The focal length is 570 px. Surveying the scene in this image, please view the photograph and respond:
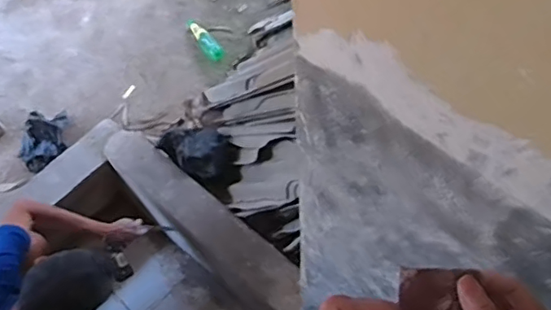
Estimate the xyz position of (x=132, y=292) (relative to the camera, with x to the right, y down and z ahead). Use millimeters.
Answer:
(-498, 478, 1949)

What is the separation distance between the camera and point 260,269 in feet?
5.550

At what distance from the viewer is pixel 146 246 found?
1984 millimetres

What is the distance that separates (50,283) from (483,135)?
1159mm

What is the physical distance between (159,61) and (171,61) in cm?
5.1

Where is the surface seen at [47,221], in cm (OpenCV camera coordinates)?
(-67.4, 19.8, 164.6)

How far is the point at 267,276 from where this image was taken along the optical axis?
5.505 feet

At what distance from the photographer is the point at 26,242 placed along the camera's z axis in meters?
1.574

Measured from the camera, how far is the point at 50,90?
2298 millimetres

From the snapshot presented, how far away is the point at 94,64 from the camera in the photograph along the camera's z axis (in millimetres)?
2374

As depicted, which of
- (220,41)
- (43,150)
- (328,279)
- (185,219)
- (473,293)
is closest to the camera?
(473,293)

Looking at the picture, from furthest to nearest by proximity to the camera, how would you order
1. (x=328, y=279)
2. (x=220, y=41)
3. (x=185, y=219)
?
(x=220, y=41), (x=185, y=219), (x=328, y=279)

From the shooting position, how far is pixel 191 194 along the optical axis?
1837 mm

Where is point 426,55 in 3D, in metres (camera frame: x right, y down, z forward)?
(0.108, -0.072, 0.422)

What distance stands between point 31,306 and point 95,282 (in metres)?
0.157

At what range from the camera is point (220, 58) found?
2.253 meters

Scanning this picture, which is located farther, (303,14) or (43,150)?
(43,150)

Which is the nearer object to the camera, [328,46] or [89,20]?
[328,46]

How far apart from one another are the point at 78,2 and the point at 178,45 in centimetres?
56.3

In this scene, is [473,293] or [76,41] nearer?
[473,293]

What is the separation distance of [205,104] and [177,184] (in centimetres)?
39.1

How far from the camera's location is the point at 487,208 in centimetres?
51.7

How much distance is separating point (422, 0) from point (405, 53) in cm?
5.8
